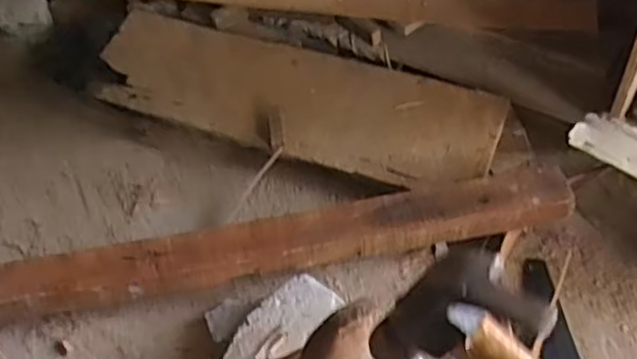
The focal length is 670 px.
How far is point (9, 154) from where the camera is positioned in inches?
40.98

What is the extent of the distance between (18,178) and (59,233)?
138 millimetres

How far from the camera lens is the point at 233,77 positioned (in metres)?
1.054

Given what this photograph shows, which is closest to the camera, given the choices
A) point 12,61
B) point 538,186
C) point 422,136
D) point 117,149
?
point 538,186

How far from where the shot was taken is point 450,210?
32.69 inches

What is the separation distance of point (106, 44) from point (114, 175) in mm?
248

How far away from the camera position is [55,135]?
1.060 m

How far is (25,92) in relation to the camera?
112.0 centimetres

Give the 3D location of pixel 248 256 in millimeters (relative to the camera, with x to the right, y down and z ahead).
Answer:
(-86, 94, 815)

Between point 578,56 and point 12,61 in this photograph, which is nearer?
point 578,56

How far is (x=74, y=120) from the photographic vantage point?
1.074 metres

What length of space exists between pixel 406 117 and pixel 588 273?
0.317m

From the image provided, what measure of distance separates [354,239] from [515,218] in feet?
0.655

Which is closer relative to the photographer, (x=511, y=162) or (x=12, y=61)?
(x=511, y=162)

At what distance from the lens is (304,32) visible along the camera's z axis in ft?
3.780

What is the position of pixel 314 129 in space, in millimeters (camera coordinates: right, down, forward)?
(-7, -74, 982)

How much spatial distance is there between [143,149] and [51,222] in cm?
17.4

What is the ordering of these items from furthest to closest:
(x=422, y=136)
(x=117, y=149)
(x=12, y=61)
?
(x=12, y=61)
(x=117, y=149)
(x=422, y=136)

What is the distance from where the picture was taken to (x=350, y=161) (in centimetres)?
95.2

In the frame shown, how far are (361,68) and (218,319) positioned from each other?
0.454 meters

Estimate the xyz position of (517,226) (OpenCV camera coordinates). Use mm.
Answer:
(247, 58, 835)

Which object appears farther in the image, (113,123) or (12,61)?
(12,61)

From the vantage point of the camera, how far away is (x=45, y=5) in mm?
1219
